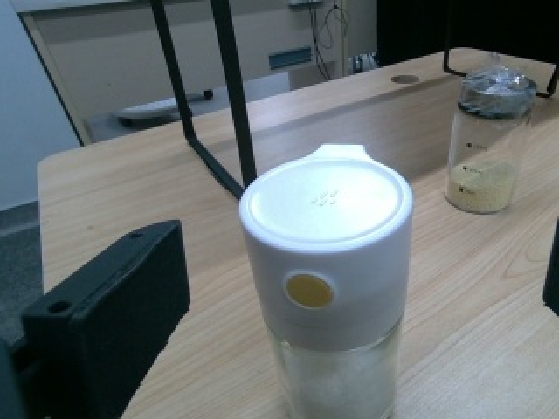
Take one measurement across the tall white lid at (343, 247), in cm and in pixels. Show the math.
True span ≈ 6.4 cm
Edge pixels: (247, 247), (407, 247)
Span in the image = 407 - 247 = 160 px
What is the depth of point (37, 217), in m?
1.475
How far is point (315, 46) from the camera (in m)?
1.797
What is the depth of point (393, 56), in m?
1.702
